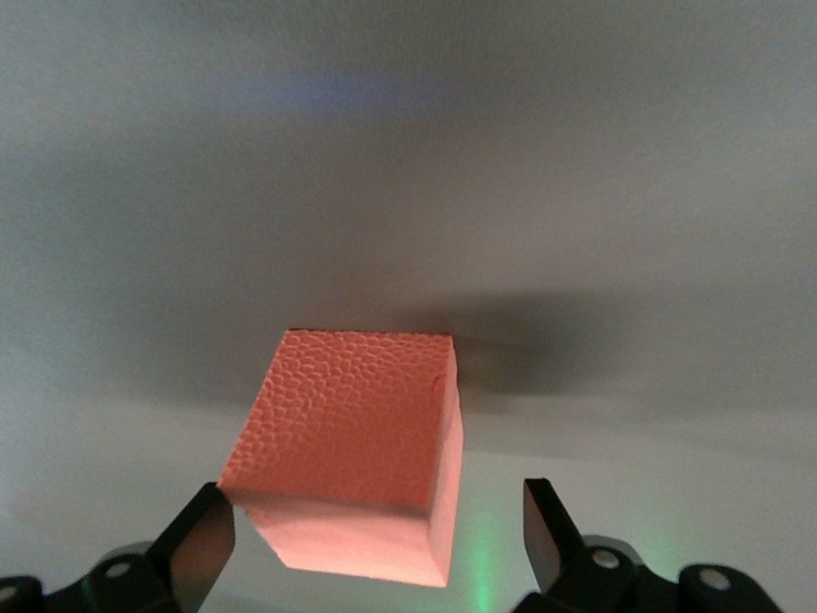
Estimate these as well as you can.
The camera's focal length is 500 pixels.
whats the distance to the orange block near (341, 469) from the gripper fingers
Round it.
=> 4 centimetres
